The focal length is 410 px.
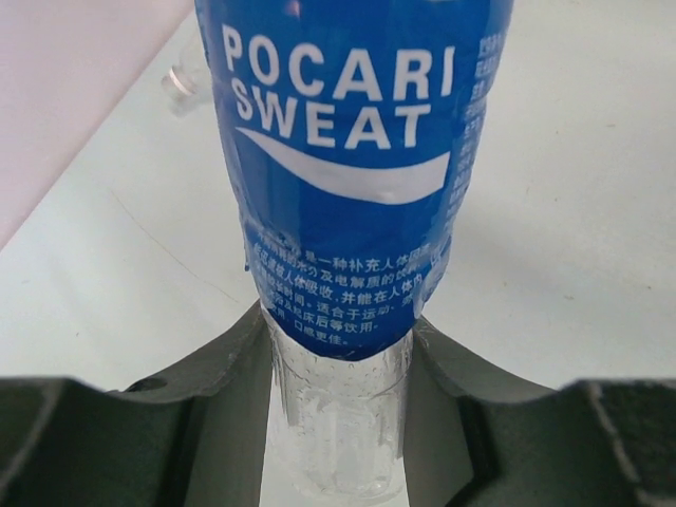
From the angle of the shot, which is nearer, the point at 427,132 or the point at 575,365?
the point at 427,132

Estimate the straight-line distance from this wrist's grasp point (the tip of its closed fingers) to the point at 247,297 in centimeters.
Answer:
22.0

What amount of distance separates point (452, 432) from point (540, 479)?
0.080 ft

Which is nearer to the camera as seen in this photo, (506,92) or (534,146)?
(534,146)

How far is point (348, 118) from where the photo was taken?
0.204 ft

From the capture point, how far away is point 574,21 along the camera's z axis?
0.321m

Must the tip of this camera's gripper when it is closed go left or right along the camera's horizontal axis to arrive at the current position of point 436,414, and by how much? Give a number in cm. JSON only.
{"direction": "right", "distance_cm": 2.1}

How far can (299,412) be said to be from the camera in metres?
0.129

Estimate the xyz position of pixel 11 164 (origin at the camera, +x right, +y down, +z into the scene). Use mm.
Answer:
(-387, -108, 479)

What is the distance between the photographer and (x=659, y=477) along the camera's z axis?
3.2 cm

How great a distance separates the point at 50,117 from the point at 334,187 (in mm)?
556

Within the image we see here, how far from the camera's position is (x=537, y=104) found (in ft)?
1.022

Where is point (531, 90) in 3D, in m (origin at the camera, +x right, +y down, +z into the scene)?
(0.147, -0.129, 0.317)

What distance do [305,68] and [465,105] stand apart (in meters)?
0.026

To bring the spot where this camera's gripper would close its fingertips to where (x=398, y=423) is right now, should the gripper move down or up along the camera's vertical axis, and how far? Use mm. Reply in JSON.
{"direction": "down", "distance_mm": 35}

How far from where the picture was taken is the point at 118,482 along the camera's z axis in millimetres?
48

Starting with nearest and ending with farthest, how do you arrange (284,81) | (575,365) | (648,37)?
(284,81)
(575,365)
(648,37)

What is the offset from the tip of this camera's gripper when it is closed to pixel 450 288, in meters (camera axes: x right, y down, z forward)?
(0.079, 0.005, 0.143)

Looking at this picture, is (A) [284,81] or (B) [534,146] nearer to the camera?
(A) [284,81]

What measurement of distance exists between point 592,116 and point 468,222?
11.5 cm

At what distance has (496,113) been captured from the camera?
32.1 centimetres

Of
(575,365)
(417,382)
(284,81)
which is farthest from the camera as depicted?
(575,365)

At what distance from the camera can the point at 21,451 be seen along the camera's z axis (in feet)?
0.109

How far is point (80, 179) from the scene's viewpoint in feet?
1.631

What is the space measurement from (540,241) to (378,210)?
245 millimetres

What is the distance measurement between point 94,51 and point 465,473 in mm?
583

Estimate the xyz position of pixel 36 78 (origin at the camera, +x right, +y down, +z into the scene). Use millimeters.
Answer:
(-337, -197, 452)
